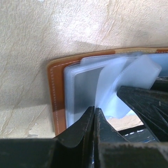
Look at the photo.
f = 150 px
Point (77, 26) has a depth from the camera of 102 millimeters.
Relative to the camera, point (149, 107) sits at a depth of 126 millimeters.
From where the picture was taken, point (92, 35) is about 111 millimeters away.
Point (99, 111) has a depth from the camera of 126 millimeters.
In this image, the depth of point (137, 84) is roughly 136 millimeters.
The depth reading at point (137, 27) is 120 millimeters.
